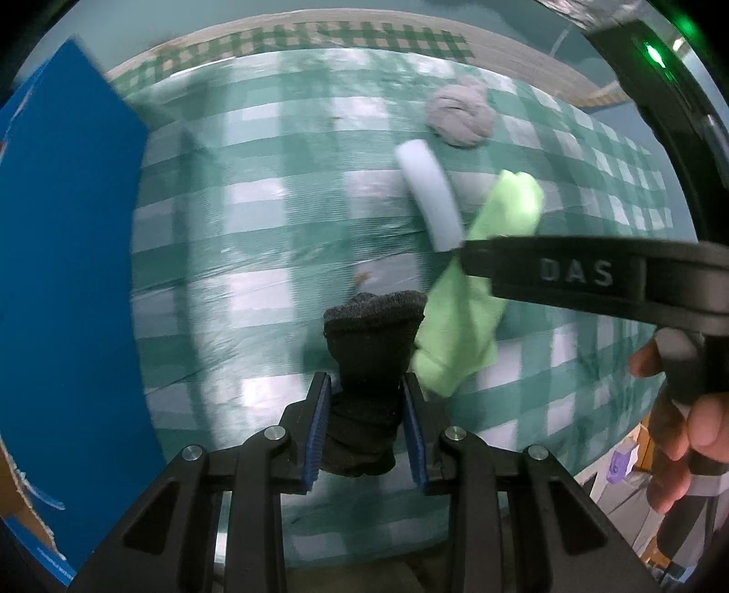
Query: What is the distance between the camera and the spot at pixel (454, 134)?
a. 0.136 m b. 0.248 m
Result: a.
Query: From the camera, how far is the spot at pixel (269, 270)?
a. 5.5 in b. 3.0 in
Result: a.
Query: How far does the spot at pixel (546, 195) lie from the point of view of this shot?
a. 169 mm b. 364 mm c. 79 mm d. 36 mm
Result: a.
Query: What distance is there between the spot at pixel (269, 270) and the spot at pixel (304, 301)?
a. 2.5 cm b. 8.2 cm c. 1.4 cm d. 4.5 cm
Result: a.
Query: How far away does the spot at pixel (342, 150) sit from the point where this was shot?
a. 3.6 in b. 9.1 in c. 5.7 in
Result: c.
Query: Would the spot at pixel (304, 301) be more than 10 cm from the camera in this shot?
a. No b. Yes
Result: b.
